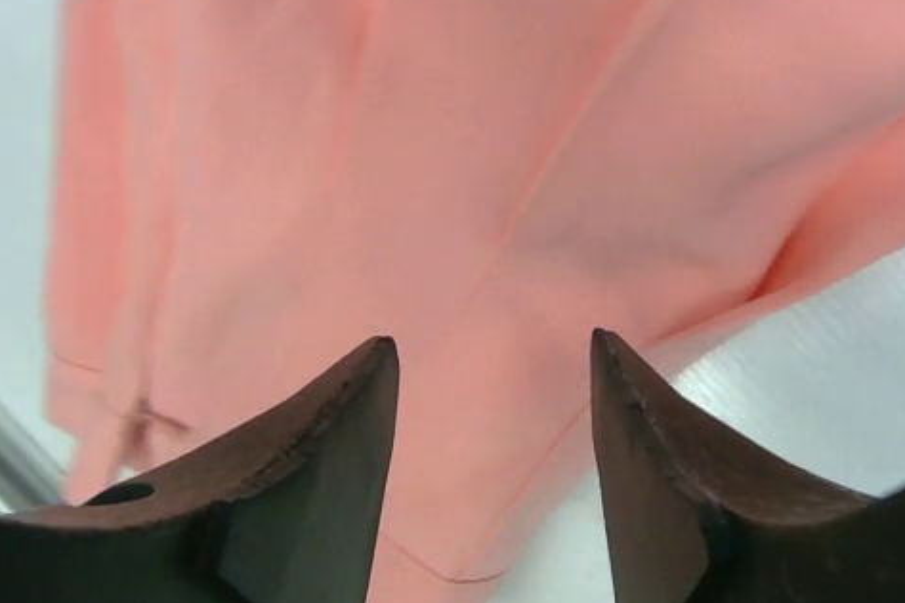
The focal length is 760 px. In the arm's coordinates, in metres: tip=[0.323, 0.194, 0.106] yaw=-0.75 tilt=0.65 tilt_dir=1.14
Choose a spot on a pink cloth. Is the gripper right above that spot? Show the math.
Pink cloth: pixel (480, 77)
Going straight down, the gripper lands at: (551, 269)
Gap right in the image ≈ -0.018 m
Gap up in the image ≈ 0.052 m
Image right, in the arm's axes = (cos(yaw), sin(yaw)) = (cos(-0.75), sin(-0.75)) = (0.732, -0.682)
Image up, in the arm's axes = (-sin(yaw), cos(yaw)) = (0.682, 0.732)
Move = gap right × image right + gap up × image up = -0.018 × (0.732, -0.682) + 0.052 × (0.682, 0.732) = (0.022, 0.050) m
Target = tip + move = (0.323, 0.194) + (0.022, 0.050) = (0.345, 0.244) m
Length of the move = √(0.022² + 0.050²) = 0.055 m
Lined up (within 0.02 m)? 0.055 ≥ 0.02, so no
